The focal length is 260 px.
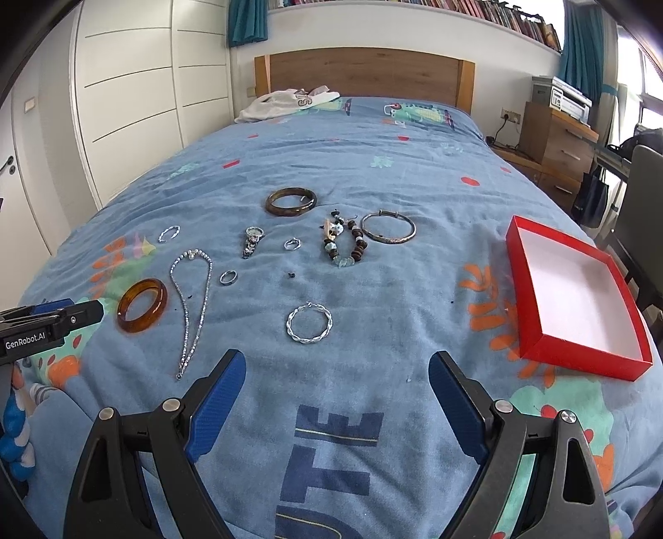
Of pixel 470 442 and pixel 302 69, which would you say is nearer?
pixel 470 442

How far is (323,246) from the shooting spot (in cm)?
28.8

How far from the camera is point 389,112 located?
3.675ft

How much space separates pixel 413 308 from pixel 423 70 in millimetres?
1820

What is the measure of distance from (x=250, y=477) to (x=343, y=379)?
0.331 feet

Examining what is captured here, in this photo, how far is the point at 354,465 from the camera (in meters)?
0.14

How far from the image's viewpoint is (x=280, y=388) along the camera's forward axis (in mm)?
173

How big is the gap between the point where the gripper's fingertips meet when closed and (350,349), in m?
0.07

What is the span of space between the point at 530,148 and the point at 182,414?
208.9 cm

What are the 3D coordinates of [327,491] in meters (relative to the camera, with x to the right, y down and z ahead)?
(-0.007, 0.135, 0.124)

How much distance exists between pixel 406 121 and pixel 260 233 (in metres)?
1.16

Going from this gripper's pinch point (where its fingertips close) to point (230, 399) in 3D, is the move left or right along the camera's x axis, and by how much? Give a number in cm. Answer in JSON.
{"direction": "left", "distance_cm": 4.5}

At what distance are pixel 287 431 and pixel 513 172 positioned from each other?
0.89 metres

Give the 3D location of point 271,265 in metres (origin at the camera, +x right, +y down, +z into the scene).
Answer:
(-0.071, -0.018, 0.267)

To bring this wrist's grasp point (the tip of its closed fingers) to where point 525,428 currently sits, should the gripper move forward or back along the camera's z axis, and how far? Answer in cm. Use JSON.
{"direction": "back", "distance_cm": 7.7}

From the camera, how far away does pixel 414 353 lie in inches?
7.41

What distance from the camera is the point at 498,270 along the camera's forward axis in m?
0.25

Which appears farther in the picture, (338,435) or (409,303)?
(409,303)

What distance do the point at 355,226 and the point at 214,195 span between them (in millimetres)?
273

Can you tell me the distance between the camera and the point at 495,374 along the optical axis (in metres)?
0.17

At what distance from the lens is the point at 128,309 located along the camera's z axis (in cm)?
22.5

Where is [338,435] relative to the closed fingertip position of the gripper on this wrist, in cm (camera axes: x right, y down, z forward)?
(-0.1, 6.8, 2.3)

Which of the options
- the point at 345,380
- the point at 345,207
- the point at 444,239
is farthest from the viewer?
the point at 345,207

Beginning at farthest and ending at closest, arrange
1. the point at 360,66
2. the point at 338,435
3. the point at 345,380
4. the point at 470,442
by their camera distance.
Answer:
1. the point at 360,66
2. the point at 345,380
3. the point at 338,435
4. the point at 470,442

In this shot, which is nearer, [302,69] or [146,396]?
[146,396]

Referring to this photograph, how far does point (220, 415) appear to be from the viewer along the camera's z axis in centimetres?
7.8

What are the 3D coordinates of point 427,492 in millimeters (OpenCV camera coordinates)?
(58, 135, 115)
